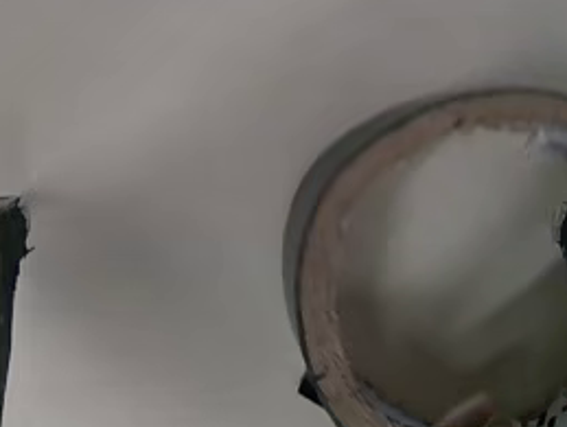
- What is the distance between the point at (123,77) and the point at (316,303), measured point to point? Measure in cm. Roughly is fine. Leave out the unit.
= 4
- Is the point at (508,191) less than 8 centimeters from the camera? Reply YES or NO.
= NO
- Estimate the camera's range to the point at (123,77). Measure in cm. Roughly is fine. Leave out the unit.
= 10
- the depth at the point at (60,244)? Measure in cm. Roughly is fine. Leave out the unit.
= 11
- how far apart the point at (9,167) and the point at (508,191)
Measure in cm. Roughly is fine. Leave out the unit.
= 6
